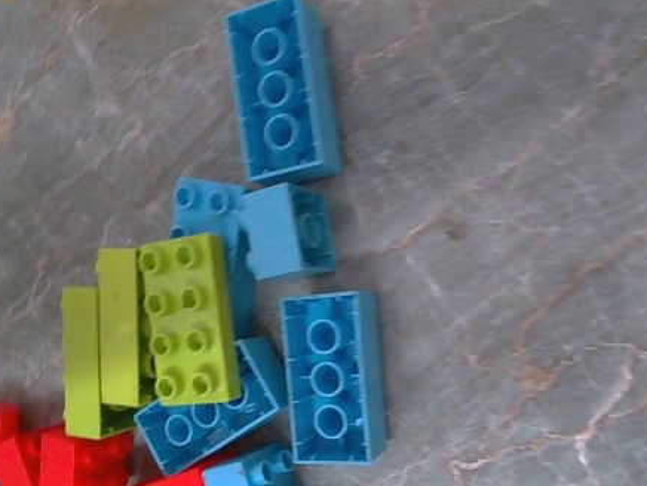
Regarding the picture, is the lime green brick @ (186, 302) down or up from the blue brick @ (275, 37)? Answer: down
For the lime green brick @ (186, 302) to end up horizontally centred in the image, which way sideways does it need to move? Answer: right
